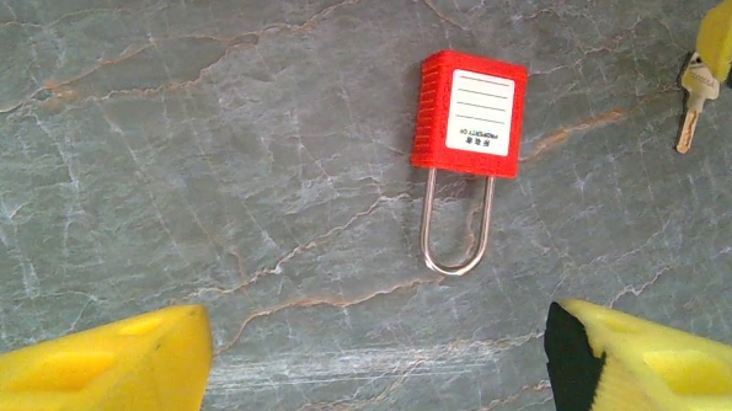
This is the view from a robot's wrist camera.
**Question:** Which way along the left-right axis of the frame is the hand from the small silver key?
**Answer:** Left

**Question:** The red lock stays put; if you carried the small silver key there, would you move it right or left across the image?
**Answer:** Left

